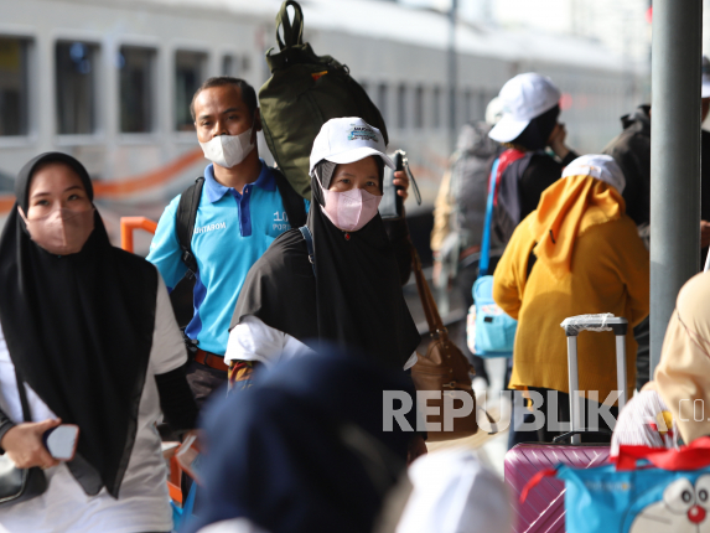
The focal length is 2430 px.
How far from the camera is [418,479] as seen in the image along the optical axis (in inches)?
139

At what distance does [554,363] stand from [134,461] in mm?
3248

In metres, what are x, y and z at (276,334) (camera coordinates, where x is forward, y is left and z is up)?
(6.62, 0.21, -0.18)

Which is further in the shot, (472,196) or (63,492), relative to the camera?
(472,196)

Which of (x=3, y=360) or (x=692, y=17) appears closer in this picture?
(x=3, y=360)

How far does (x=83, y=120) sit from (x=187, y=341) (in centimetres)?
1426

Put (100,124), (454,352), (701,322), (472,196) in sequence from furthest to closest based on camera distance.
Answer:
(100,124) > (472,196) > (454,352) > (701,322)

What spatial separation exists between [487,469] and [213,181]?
186 inches

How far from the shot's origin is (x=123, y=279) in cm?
597

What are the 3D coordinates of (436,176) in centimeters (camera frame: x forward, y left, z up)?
(3767, -127, 139)

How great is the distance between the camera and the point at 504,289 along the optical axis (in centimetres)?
939

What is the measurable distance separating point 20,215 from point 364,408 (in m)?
2.72

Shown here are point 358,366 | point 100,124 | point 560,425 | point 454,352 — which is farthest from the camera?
point 100,124

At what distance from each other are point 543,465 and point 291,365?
8.94 feet

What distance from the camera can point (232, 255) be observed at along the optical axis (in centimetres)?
793

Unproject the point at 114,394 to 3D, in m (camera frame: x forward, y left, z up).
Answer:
(5.79, 0.57, -0.31)

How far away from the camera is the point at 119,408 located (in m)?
5.82

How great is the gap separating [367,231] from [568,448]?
1078mm

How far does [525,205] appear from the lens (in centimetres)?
1114

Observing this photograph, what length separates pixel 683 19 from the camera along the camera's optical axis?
7767 millimetres

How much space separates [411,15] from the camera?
129 feet

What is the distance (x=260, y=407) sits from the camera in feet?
10.4

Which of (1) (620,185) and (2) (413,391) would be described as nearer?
(2) (413,391)
